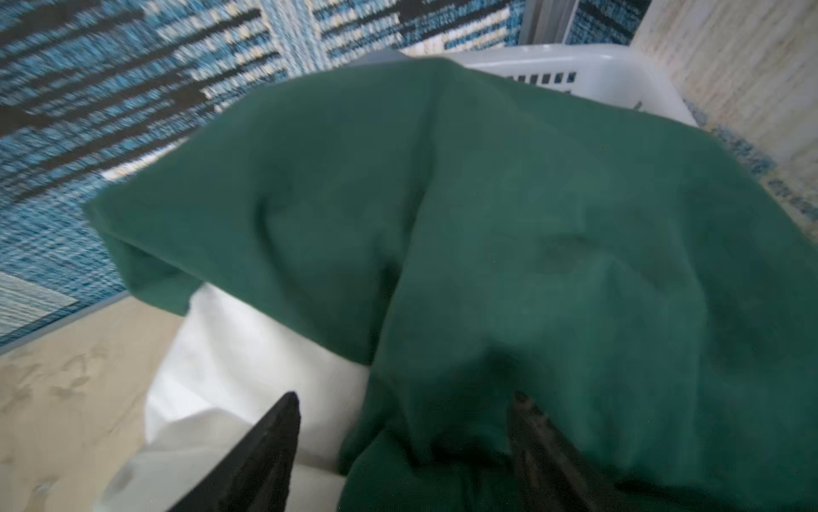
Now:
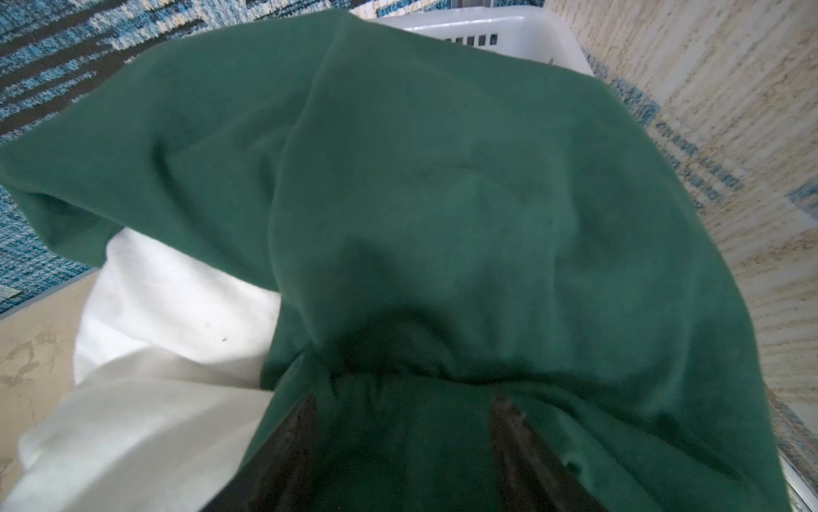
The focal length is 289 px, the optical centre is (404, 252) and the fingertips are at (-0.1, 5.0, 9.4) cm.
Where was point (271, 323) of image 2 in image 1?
[357, 398]
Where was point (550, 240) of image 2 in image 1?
[693, 337]
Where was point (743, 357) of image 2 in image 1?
out of view
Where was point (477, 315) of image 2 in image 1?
[595, 413]
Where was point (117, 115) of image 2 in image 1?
[220, 170]
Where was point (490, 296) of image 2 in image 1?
[614, 394]
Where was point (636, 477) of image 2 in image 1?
out of view
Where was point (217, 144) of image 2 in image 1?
[324, 208]
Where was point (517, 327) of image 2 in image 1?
[645, 434]
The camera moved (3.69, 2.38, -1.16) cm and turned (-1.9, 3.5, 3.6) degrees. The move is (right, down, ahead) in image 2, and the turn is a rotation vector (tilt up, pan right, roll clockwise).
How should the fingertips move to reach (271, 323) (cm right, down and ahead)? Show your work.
In image 1: (357, 398)
Lens distortion: small
Corrected for the turn = (357, 398) rotated by (1.9, -3.5, -3.6) degrees = (349, 391)
Shift in x = 349 − 271 = 78 px
Pixels from centre = 349 − 404 = -55 px
Depth = (focal length × move right − pixels from centre × move ahead) ÷ shift = (289 × 3.69 − (-55) × (-1.16)) ÷ 78 = (1066.41 − 63.8) ÷ 78 = 1002.61 ÷ 78 = 12.9 cm
Right of the camera ≈ -5.9 cm
Down from the camera ≈ 3.0 cm
From the fingertips = (right, down, depth) − fingertips = (-5.9, 3.0, 12.9) − (-0.1, 5.0, 9.4) = (-5.8, -2.0, 3.5) cm
Between the fingers? no
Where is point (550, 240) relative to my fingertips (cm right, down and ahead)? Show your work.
In image 1: (693, 337)
Lens distortion: small
Corrected for the turn = (693, 337) rotated by (1.9, -3.5, -3.6) degrees = (662, 306)
Shift in x = 662 − 550 = 112 px
Pixels from centre = 662 − 404 = 258 px
Depth = (focal length × move right − pixels from centre × move ahead) ÷ shift = (289 × 3.69 − 258 × (-1.16)) ÷ 112 = (1066.41 − (-299.28)) ÷ 112 = 1365.69 ÷ 112 = 12.2 cm
Right of the camera = (x − centre x) × depth ÷ focal length = (550 − 404) × 12.2 ÷ 289 = 6.2 cm
Down from the camera = (y − centre y) × depth ÷ focal length = (240 − 252) × 12.2 ÷ 289 = -0.5 cm
From the fingertips = (right, down, depth) − fingertips = (6.2, -0.5, 12.2) − (-0.1, 5.0, 9.4) = (6.3, -5.5, 2.8) cm
Between the fingers? no
